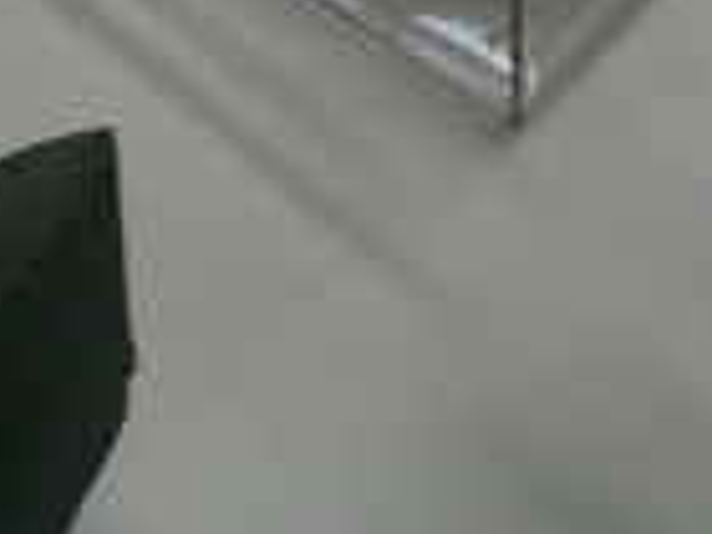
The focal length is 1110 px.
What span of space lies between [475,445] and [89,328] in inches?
3.36

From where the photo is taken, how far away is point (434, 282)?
0.568 ft

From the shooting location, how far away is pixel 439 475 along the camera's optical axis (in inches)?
6.30

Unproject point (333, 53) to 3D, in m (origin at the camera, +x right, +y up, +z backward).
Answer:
(-0.004, 0.038, -0.195)

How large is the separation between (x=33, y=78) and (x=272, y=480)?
0.09 m

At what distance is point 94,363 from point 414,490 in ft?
0.26

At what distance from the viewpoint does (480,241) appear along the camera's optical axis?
175 millimetres

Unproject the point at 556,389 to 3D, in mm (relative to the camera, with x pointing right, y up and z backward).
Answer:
(29, -17, -163)

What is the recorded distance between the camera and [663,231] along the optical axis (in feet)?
0.56

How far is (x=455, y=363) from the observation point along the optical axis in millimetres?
167

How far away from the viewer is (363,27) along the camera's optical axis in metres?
0.20

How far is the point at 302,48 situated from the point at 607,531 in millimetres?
97

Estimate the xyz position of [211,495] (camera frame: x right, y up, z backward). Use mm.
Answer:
(-20, -32, -162)

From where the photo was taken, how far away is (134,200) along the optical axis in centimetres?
18.6

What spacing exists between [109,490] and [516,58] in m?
0.09

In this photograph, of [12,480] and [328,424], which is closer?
[12,480]

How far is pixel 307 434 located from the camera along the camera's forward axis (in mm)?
165

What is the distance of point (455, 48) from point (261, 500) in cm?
8.3

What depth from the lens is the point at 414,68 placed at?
19.1cm

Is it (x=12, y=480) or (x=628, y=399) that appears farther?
(x=628, y=399)
